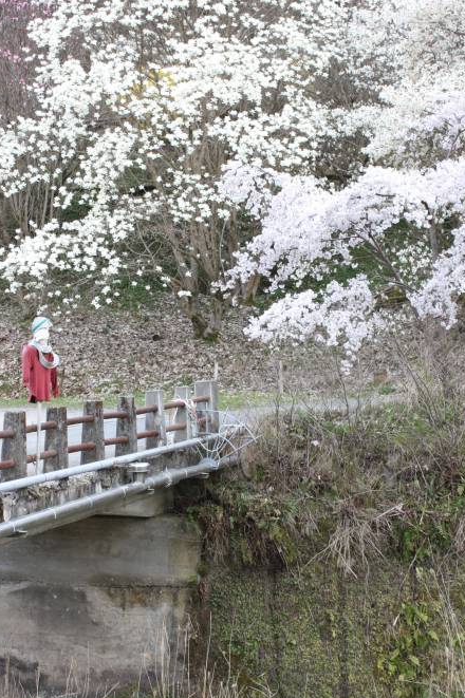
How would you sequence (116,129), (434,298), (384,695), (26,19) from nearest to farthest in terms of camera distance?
(384,695) → (434,298) → (116,129) → (26,19)

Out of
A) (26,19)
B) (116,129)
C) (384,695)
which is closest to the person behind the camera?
(384,695)

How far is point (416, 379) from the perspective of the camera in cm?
1257

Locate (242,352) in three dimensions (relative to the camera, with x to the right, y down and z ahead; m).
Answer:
(0.20, 0.07, 20.23)

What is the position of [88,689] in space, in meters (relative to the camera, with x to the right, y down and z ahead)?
(-1.69, 3.98, 11.44)

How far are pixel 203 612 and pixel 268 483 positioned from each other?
174cm

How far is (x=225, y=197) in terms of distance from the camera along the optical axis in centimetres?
1889

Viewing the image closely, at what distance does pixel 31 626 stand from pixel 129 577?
1326 millimetres

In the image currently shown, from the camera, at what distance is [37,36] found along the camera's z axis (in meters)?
20.2

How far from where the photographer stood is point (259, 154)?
19.0 m

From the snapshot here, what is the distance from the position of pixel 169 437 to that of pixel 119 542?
153 cm

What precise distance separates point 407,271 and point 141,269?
576 cm

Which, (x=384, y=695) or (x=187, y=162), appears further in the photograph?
(x=187, y=162)

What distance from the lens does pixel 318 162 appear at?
70.6 feet

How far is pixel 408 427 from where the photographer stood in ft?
40.9

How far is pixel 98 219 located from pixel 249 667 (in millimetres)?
10078

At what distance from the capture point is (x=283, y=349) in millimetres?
18007

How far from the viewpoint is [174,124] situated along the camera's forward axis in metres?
18.2

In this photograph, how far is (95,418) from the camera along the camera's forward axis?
31.4 ft

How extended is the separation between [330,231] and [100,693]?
6827 millimetres

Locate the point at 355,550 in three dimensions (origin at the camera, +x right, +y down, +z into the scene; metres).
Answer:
(1.44, 2.36, 11.52)

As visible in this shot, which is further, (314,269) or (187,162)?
(187,162)

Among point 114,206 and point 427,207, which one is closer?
point 427,207
